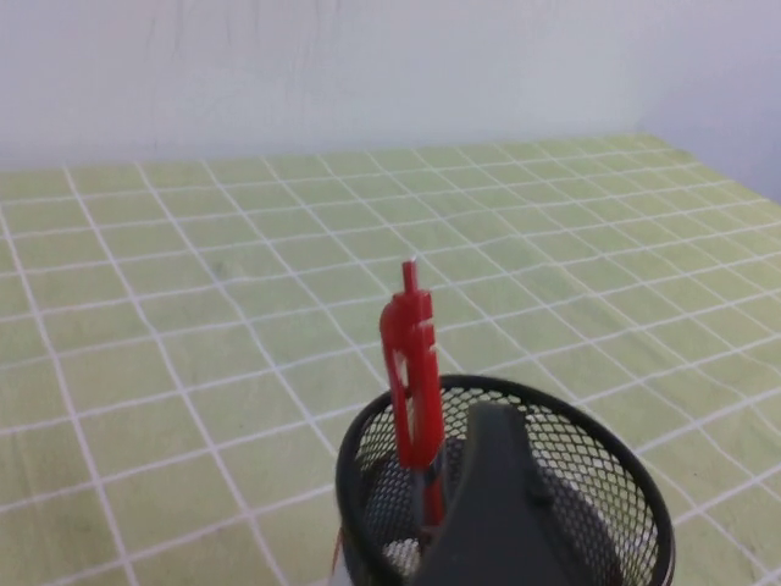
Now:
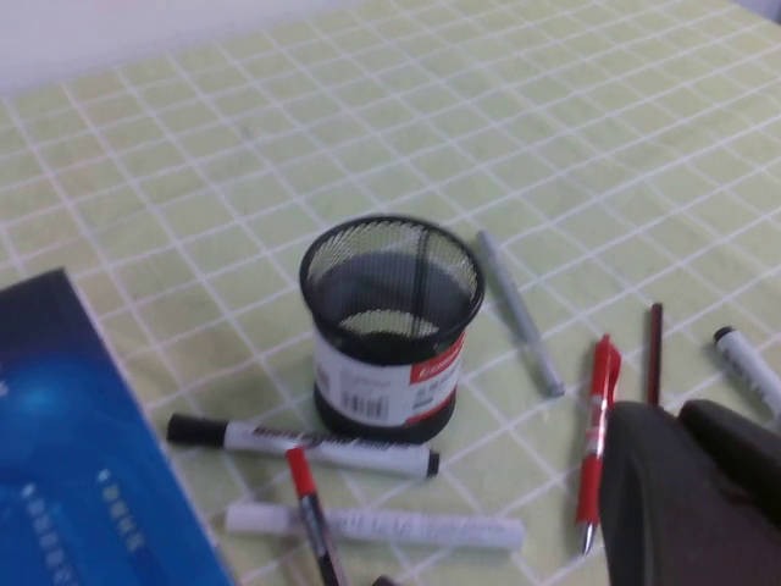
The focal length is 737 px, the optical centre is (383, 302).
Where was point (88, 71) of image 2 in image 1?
[26, 168]
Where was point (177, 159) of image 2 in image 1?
[114, 291]
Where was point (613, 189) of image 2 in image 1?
[712, 416]
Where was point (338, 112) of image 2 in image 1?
[344, 263]
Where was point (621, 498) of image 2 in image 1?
on the gripper
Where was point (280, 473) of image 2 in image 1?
out of view
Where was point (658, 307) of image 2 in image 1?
out of view
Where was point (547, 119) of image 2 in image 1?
[611, 309]
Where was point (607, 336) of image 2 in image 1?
out of view
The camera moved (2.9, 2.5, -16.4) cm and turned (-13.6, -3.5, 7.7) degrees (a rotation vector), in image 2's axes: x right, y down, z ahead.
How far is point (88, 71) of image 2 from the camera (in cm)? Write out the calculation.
In image 1: (26, 168)
Lens distortion: small
Without the rotation = (26, 168) rotated by (13.6, 3.5, -7.7) degrees = (32, 33)
Disparity in x = 32 − 88 = -56 px
Pixels from centre = 32 − 383 = -351 px
Depth = (focal length × move right − pixels from centre × move ahead) / disparity = (737 × 2.9 − (-351) × (-16.4)) / (-56) = (2137.3 − 5756.4) / (-56) = -3619.1 / (-56) = 64.6 cm
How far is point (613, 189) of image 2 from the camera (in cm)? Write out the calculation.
In image 1: (712, 416)
Lens distortion: small
Without the rotation = (712, 416) rotated by (13.6, 3.5, -7.7) degrees = (768, 192)
Disparity in x = 768 − 613 = 155 px
Pixels from centre = 768 − 383 = 385 px
Depth = (focal length × move right − pixels from centre × move ahead) / disparity = (737 × 2.9 − 385 × (-16.4)) / 155 = (2137.3 − (-6314)) / 155 = 8451.3 / 155 = 54.5 cm
